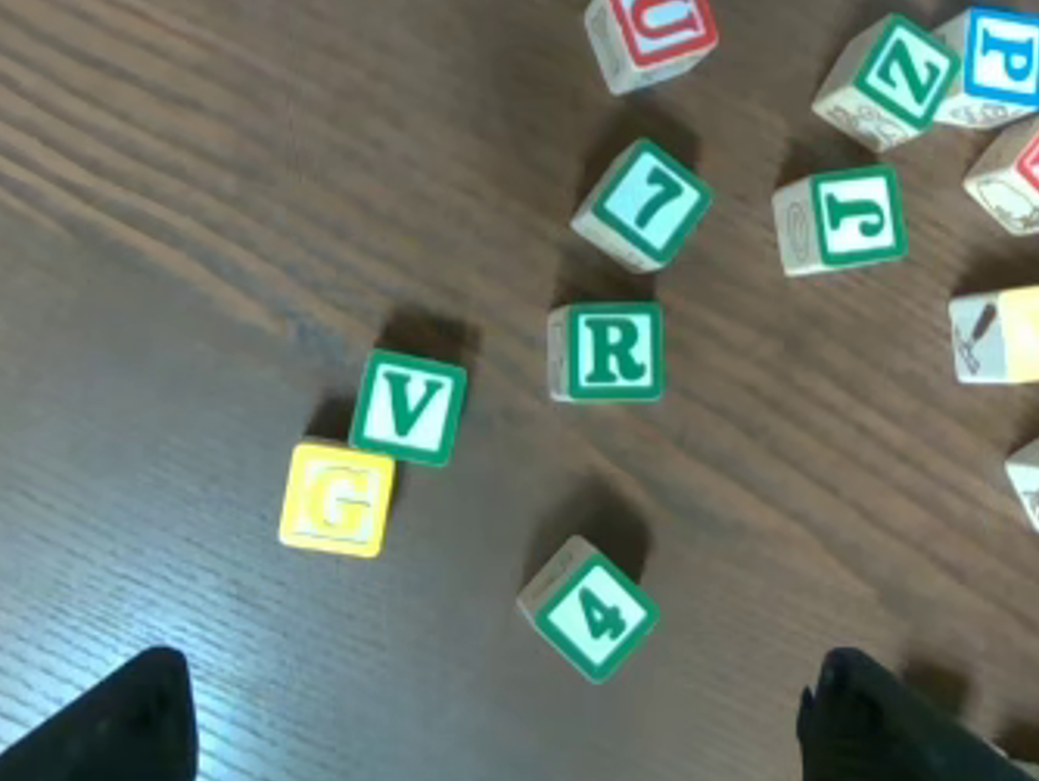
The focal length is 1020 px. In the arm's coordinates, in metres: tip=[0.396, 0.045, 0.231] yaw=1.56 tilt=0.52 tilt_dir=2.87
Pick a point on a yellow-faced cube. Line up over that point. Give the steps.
Yellow-faced cube: at (343, 477)
Going straight down, the gripper lands at: (382, 494)
Error right in the picture ~ -0.011 m
Error up in the picture ~ 0.005 m
Picture right, in the arm's axes = (cos(yaw), sin(yaw)) = (cos(1.56), sin(1.56)) = (0.011, 1.000)
Picture up, in the arm's axes = (-sin(yaw), cos(yaw)) = (-1.000, 0.011)
Move = error right * picture right + error up * picture up = -0.011 * (0.011, 1.000) + 0.005 * (-1.000, 0.011) = (-0.005, -0.011) m
Target = tip + move = (0.396, 0.045) + (-0.005, -0.011) = (0.391, 0.034) m
Length of the move = sqrt((-0.005)**2 + (-0.011)**2) = 0.012 m
Already lined up (within 0.02 m)? 0.012 < 0.02, so yes
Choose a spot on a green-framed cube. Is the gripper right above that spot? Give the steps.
Green-framed cube: at (412, 390)
Going straight down, the gripper lands at: (382, 494)
Error right in the picture ~ 0.009 m
Error up in the picture ~ 0.031 m
Picture right, in the arm's axes = (cos(yaw), sin(yaw)) = (cos(1.56), sin(1.56)) = (0.011, 1.000)
Picture up, in the arm's axes = (-sin(yaw), cos(yaw)) = (-1.000, 0.011)
Move = error right * picture right + error up * picture up = 0.009 * (0.011, 1.000) + 0.031 * (-1.000, 0.011) = (-0.031, 0.009) m
Target = tip + move = (0.396, 0.045) + (-0.031, 0.009) = (0.365, 0.054) m
Length of the move = sqrt((-0.031)**2 + 0.009**2) = 0.032 m
Lined up (within 0.02 m)? 0.032 >= 0.02, so no
